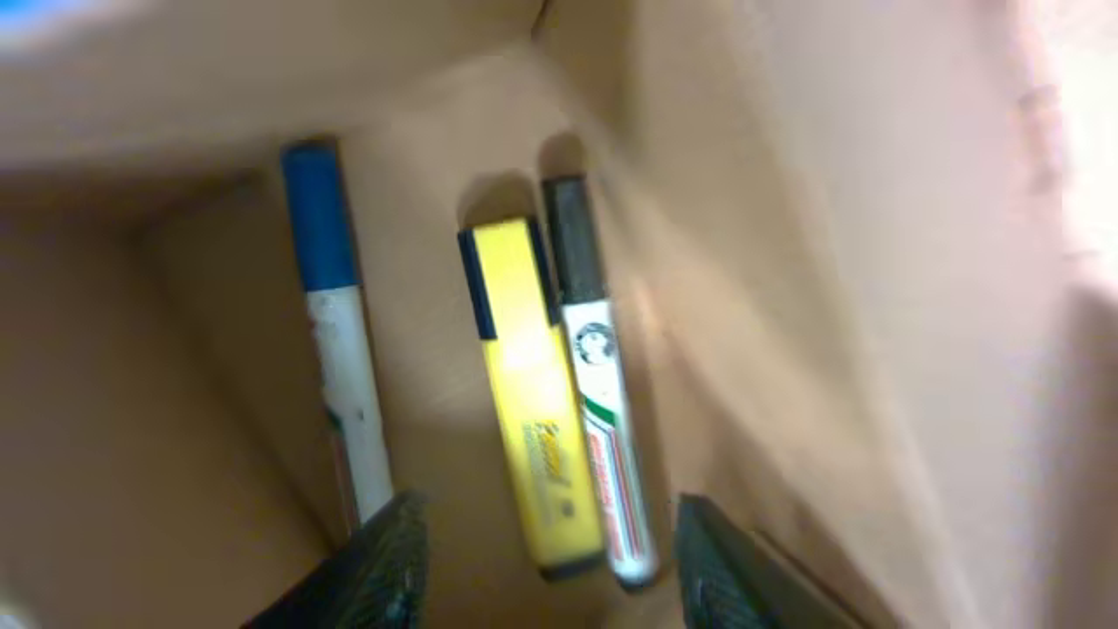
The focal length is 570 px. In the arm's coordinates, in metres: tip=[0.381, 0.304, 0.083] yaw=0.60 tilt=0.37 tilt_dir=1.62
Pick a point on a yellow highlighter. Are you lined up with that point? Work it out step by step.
Yellow highlighter: at (523, 402)
Where the gripper would land: (502, 395)
Gap right in the image ≈ 0.006 m
Gap up in the image ≈ -0.002 m
Image right, in the arm's axes = (cos(yaw), sin(yaw)) = (cos(0.60), sin(0.60)) = (0.825, 0.565)
Image up, in the arm's axes = (-sin(yaw), cos(yaw)) = (-0.565, 0.825)
Move = gap right × image right + gap up × image up = 0.006 × (0.825, 0.565) + (-0.002) × (-0.565, 0.825) = (0.006, 0.002) m
Target = tip + move = (0.381, 0.304) + (0.006, 0.002) = (0.387, 0.306) m
Distance to move = √(0.006² + 0.002²) = 0.006 m
Lined up (within 0.02 m)? 0.006 < 0.02, so yes
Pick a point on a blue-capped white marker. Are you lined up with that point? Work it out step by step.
Blue-capped white marker: at (336, 332)
Where the gripper would land: (502, 395)
Gap right in the image ≈ -0.048 m
Gap up in the image ≈ 0.021 m
Image right, in the arm's axes = (cos(yaw), sin(yaw)) = (cos(0.60), sin(0.60)) = (0.825, 0.565)
Image up, in the arm's axes = (-sin(yaw), cos(yaw)) = (-0.565, 0.825)
Move = gap right × image right + gap up × image up = -0.048 × (0.825, 0.565) + 0.021 × (-0.565, 0.825) = (-0.051, -0.010) m
Target = tip + move = (0.381, 0.304) + (-0.051, -0.010) = (0.330, 0.294) m
Distance to move = √((-0.051)² + (-0.010)²) = 0.052 m
Lined up (within 0.02 m)? 0.052 ≥ 0.02, so no
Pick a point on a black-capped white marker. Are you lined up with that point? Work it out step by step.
Black-capped white marker: at (596, 420)
Where the gripper would land: (502, 395)
Gap right in the image ≈ 0.030 m
Gap up in the image ≈ -0.010 m
Image right, in the arm's axes = (cos(yaw), sin(yaw)) = (cos(0.60), sin(0.60)) = (0.825, 0.565)
Image up, in the arm's axes = (-sin(yaw), cos(yaw)) = (-0.565, 0.825)
Move = gap right × image right + gap up × image up = 0.030 × (0.825, 0.565) + (-0.010) × (-0.565, 0.825) = (0.030, 0.009) m
Target = tip + move = (0.381, 0.304) + (0.030, 0.009) = (0.411, 0.313) m
Distance to move = √(0.030² + 0.009²) = 0.031 m
Lined up (within 0.02 m)? 0.031 ≥ 0.02, so no
